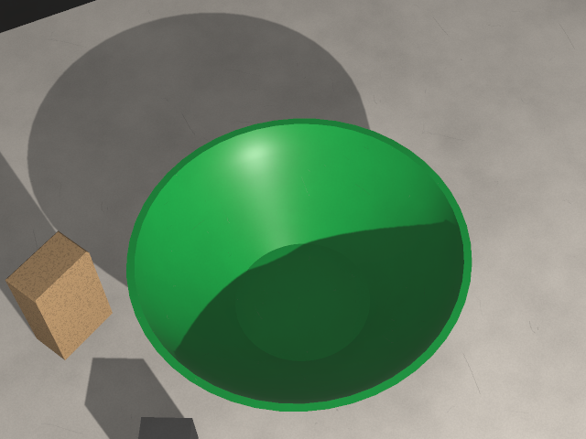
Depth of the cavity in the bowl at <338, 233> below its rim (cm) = 4.9
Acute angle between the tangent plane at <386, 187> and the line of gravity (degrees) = 41
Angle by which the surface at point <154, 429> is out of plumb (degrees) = 90
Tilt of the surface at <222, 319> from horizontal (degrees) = 41
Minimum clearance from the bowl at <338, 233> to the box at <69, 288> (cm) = 1.6
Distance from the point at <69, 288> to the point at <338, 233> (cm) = 14.8
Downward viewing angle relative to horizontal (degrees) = 56
